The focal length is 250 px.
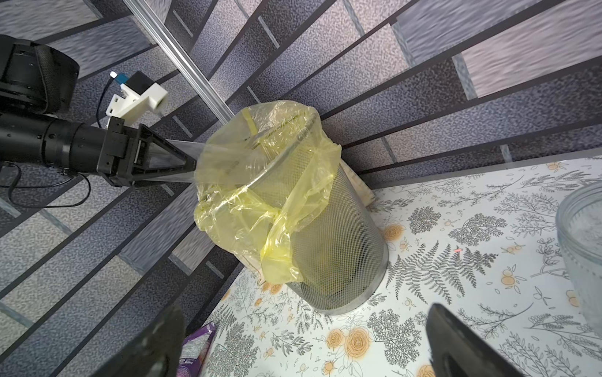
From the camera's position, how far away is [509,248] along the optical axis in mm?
331

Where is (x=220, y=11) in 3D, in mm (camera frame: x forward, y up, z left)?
(570, 393, 190)

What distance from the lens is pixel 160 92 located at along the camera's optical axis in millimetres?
356

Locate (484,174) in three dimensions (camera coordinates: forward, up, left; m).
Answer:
(0.441, 0.024, -0.332)

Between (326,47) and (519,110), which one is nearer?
(519,110)

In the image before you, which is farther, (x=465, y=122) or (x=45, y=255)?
(x=45, y=255)

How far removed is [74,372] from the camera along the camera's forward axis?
0.539 metres

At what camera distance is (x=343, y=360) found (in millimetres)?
369

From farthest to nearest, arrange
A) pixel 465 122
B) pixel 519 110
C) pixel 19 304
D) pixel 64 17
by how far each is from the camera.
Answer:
pixel 64 17
pixel 19 304
pixel 465 122
pixel 519 110

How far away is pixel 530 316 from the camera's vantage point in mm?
271

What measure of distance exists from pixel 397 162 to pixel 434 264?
26.8 centimetres

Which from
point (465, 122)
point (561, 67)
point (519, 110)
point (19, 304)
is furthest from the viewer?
point (19, 304)

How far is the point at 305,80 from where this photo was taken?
57.8 cm

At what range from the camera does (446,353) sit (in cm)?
9.1

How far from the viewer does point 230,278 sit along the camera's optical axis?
0.776m

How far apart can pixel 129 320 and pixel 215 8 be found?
0.728 m

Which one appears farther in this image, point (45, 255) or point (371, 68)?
point (45, 255)

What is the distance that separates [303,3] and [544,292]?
21.67 inches

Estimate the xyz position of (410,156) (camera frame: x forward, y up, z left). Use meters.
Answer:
(0.562, 0.070, -0.252)

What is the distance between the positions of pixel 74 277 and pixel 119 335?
0.162 m

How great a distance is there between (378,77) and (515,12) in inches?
8.33

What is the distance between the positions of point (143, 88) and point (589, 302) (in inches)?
21.02

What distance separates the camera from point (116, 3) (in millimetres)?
648
